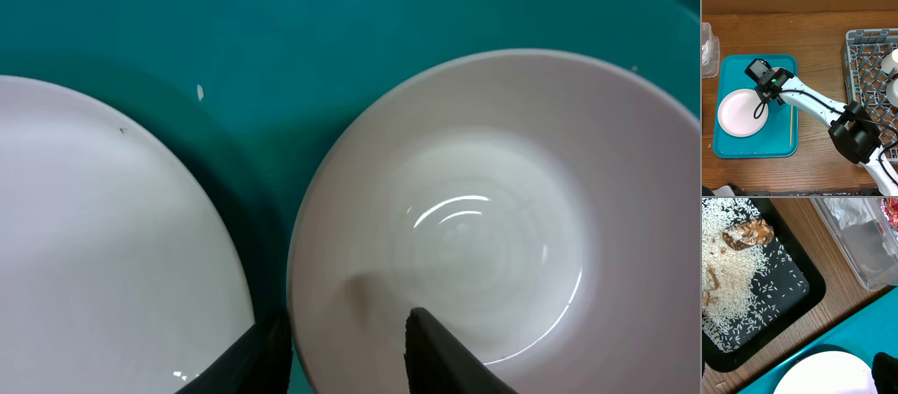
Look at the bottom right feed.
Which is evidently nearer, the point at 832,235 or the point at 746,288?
the point at 746,288

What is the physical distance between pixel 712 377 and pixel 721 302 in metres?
0.112

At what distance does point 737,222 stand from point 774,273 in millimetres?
88

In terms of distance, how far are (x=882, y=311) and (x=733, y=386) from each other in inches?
10.89

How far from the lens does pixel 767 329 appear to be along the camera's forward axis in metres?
0.262

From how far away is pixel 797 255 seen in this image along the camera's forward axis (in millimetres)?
255

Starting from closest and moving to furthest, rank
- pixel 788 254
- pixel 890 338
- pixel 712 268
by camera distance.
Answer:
pixel 712 268, pixel 788 254, pixel 890 338

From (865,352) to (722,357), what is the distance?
236mm

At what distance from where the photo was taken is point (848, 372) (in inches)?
11.81

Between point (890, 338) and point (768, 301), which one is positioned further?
point (890, 338)

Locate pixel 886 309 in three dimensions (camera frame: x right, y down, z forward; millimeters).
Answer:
(153, 25, 322)

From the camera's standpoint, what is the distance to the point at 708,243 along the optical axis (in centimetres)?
23.5

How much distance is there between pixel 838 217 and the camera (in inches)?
10.58

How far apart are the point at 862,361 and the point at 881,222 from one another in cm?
21.4

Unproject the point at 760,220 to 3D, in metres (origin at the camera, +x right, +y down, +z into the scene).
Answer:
(-0.055, -0.104, 0.241)

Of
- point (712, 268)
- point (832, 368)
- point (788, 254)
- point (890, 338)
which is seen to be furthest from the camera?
point (890, 338)

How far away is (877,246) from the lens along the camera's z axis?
0.239 m

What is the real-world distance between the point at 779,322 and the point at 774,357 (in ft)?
0.190

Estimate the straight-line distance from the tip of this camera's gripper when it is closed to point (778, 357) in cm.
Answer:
19.3

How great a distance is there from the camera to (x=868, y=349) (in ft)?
1.041

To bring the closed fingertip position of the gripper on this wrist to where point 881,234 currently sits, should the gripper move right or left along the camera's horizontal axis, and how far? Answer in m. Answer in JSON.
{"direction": "right", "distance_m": 0.101}

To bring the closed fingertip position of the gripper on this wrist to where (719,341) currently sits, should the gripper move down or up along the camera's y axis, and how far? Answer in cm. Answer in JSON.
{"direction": "down", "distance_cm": 3.1}

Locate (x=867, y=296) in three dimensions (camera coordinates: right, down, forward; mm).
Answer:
(115, 1, 312)

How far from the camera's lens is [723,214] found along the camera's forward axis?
0.783 feet

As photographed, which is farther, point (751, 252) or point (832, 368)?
point (832, 368)

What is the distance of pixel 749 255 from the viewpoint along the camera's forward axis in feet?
0.824

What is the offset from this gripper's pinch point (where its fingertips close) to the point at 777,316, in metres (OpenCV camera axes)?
(-0.028, -0.002, 0.174)
